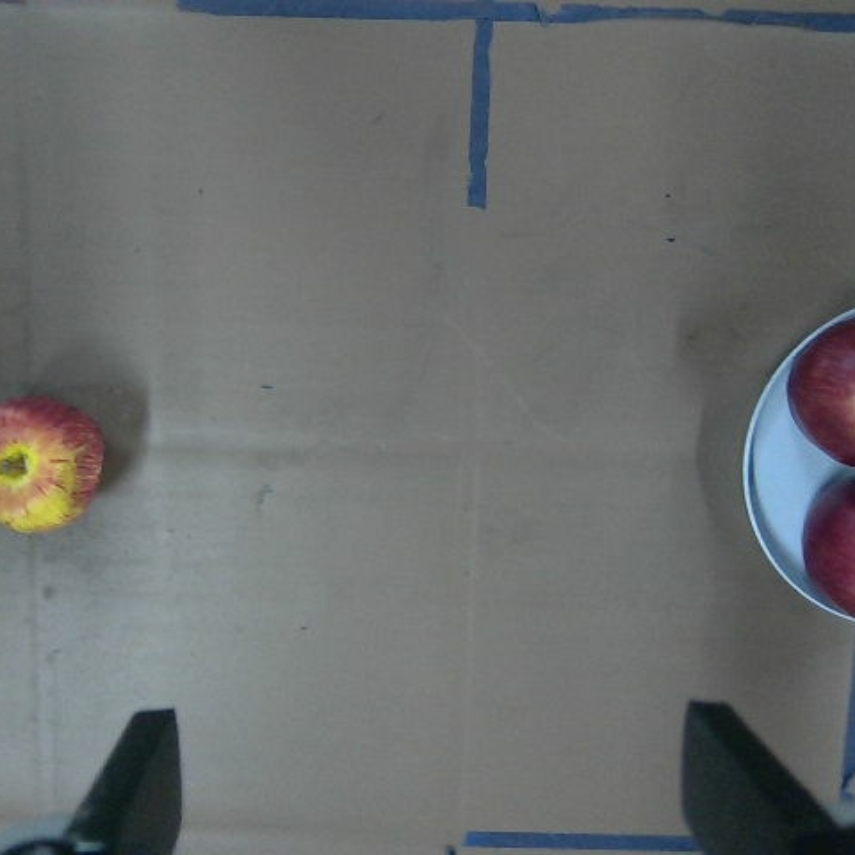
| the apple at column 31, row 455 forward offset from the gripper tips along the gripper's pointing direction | 251mm. |
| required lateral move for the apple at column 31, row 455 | Left. |
